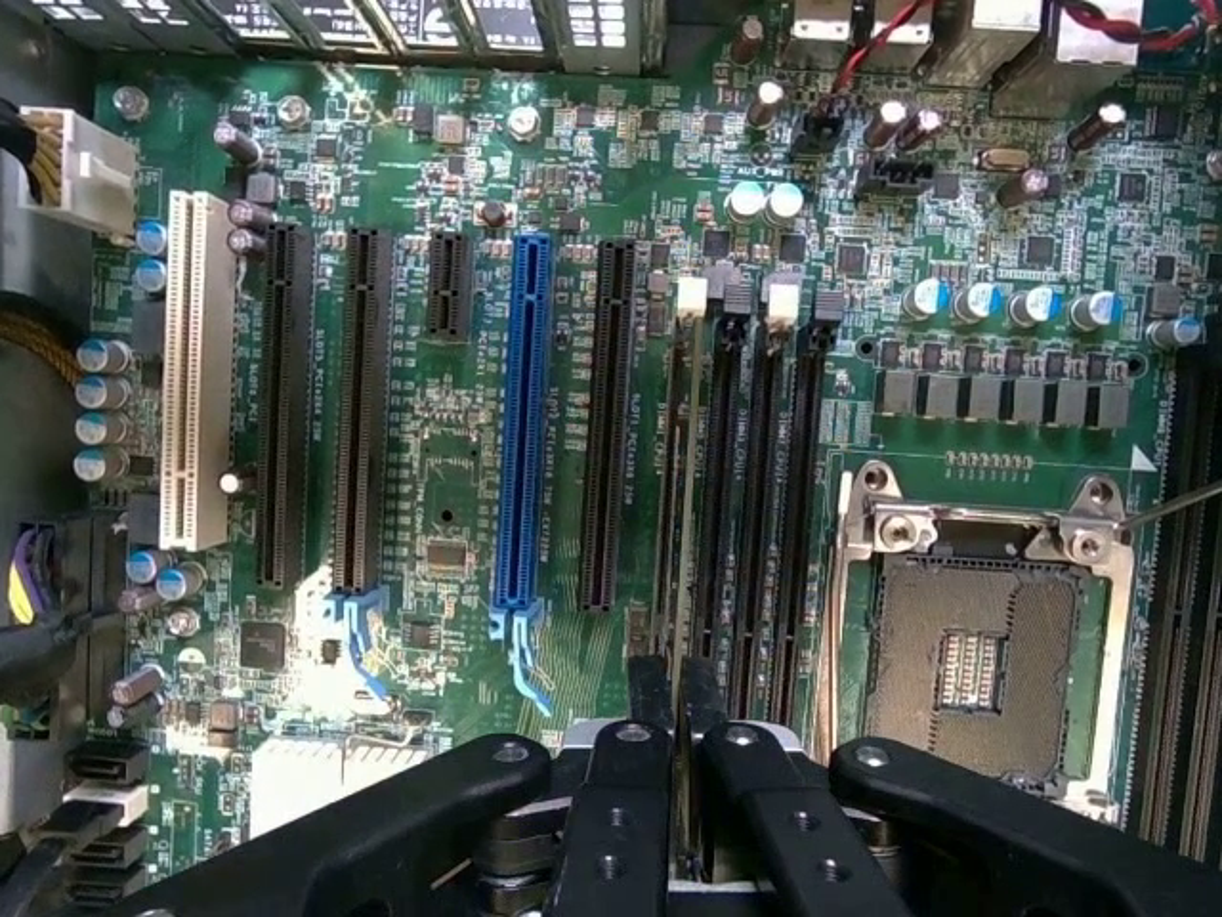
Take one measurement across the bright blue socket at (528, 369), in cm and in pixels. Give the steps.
True size ~ 9.1 cm
Endpoints: (513, 614), (537, 231)
Apparent size = sqrt((537 - 513)**2 + (614 - 231)**2) = 384 px
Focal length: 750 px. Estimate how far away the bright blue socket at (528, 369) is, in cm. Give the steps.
Depth = focal length * true size / apparent size = 750 * 9.1 / 384 = 17.8 cm
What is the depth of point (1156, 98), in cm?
17.9
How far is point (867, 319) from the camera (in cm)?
18.4
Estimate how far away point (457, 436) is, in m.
0.189
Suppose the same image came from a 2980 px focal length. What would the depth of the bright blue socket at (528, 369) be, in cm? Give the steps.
Depth = focal length * true size / apparent size = 2980 * 9.1 / 384 = 70.6 cm
